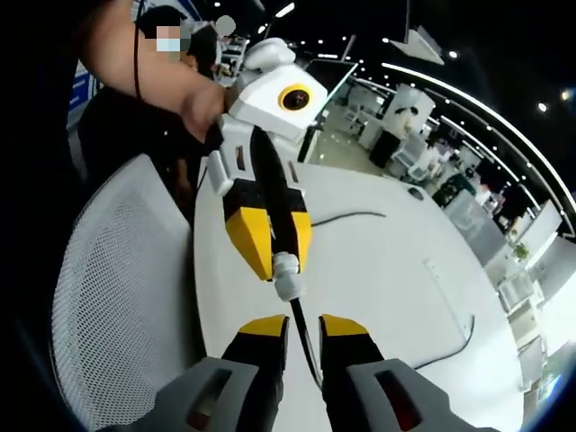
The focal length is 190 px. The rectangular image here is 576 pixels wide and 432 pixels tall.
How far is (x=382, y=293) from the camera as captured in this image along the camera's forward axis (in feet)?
1.139

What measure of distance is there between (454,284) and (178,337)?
732mm

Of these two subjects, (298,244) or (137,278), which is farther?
(137,278)

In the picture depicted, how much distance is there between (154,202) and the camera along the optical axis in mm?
225

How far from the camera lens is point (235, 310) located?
244 mm

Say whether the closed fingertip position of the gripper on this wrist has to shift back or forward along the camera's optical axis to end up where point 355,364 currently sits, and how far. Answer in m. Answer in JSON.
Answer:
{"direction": "back", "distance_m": 0.072}

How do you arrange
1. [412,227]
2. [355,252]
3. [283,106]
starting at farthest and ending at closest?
[412,227], [355,252], [283,106]

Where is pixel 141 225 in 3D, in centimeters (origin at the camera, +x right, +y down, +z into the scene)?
(-21.0, 0.3, 19.6)

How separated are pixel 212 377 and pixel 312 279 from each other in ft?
0.946

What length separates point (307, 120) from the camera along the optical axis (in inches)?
5.65

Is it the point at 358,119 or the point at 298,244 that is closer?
the point at 298,244

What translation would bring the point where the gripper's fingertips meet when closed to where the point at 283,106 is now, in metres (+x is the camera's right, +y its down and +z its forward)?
(-0.014, -0.151, 0.000)

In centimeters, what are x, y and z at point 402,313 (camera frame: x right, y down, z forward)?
(22.3, 19.0, 32.3)

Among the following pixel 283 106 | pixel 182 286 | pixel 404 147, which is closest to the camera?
pixel 283 106

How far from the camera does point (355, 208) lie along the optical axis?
536 millimetres

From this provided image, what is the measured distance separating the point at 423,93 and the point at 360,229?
4860mm

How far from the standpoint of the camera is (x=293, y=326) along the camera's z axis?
0.254 metres

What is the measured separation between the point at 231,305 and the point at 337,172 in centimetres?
57.9

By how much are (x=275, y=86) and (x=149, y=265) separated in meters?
0.256

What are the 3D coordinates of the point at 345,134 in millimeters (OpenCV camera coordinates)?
(1124, -2061, 3971)

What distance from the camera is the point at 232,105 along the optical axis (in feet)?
0.391

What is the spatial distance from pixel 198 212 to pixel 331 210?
322 mm

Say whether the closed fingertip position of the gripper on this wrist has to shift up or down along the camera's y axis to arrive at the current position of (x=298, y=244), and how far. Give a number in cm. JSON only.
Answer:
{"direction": "up", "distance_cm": 4.7}

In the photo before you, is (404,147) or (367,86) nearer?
(404,147)

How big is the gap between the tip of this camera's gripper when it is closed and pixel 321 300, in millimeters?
192

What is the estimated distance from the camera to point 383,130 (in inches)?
117.37

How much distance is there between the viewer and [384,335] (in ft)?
0.914
